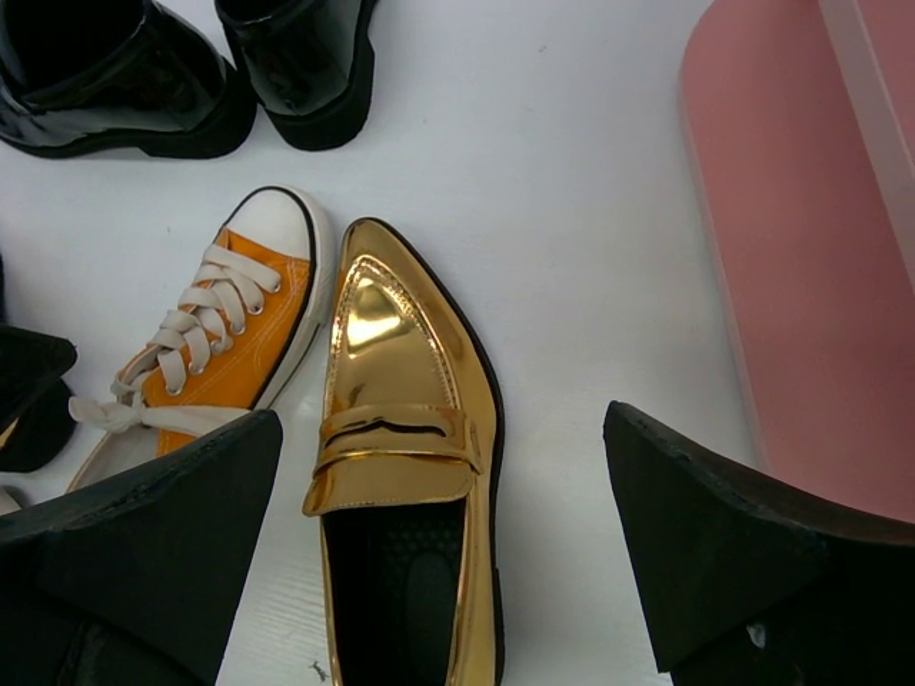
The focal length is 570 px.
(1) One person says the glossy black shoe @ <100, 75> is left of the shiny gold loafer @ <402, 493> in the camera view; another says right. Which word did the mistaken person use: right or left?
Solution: right
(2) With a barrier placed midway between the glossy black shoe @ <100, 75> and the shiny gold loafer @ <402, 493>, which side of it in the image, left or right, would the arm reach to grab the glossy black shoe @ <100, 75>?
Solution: left
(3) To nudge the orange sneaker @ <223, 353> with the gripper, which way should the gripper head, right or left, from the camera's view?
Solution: left
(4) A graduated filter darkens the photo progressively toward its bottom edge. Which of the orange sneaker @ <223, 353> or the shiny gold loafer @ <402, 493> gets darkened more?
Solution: the shiny gold loafer
